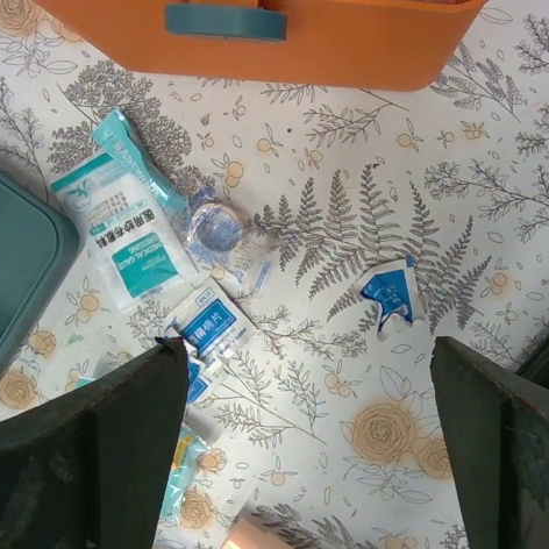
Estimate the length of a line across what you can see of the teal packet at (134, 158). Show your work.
Actual span ≈ 7.4 cm
Opposite edges: (103, 120), (177, 212)
Span in pixels = √((177 − 103)² + (212 − 120)²) = 118 px
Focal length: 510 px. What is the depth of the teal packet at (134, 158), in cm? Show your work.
Distance = focal length × actual span ÷ span in pixels = 510 × 7.4 ÷ 118 = 32.0 cm
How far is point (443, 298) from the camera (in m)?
0.321
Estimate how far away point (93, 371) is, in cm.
34.1
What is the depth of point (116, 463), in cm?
9.5
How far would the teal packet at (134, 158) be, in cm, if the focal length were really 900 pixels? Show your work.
Distance = focal length × actual span ÷ span in pixels = 900 × 7.4 ÷ 118 = 56.4 cm
